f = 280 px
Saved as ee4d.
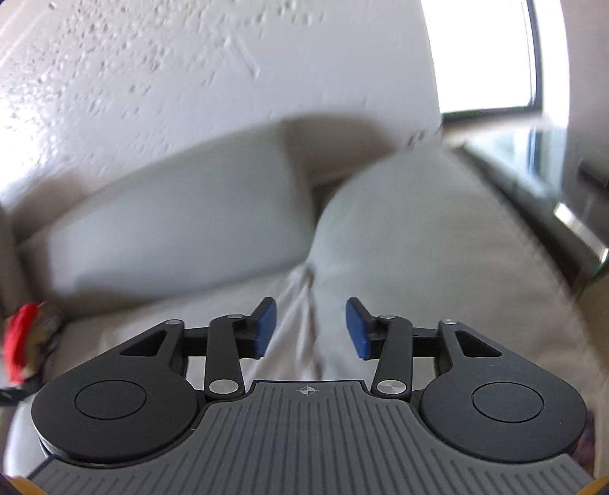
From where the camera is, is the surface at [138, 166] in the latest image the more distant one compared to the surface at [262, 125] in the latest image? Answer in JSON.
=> {"result": true}
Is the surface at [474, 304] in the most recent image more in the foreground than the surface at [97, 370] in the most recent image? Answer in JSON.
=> {"result": false}
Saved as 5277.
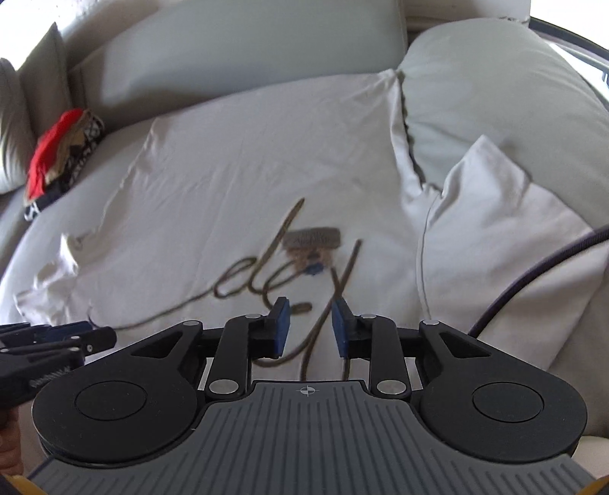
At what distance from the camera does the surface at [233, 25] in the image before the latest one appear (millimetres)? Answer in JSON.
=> {"result_mm": 392}
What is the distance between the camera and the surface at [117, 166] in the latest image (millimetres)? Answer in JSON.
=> {"result_mm": 392}
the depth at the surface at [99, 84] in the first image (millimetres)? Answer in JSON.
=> {"result_mm": 410}
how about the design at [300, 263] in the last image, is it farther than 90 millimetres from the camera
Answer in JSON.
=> {"result": true}
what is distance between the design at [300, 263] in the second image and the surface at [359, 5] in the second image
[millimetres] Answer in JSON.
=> {"result_mm": 440}
